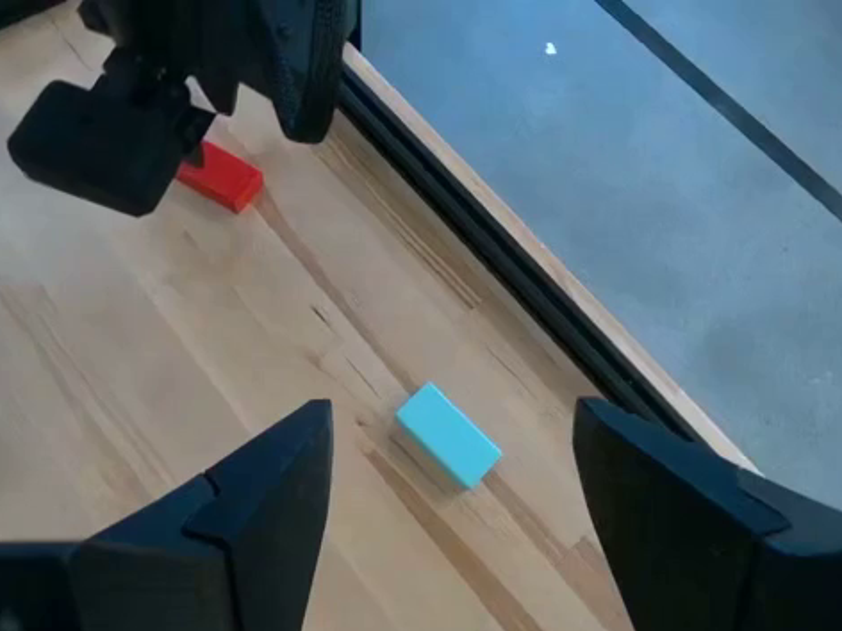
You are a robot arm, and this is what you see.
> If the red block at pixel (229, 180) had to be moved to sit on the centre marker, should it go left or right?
right
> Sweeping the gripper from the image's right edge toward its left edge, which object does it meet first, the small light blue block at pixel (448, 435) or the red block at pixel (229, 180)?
the small light blue block
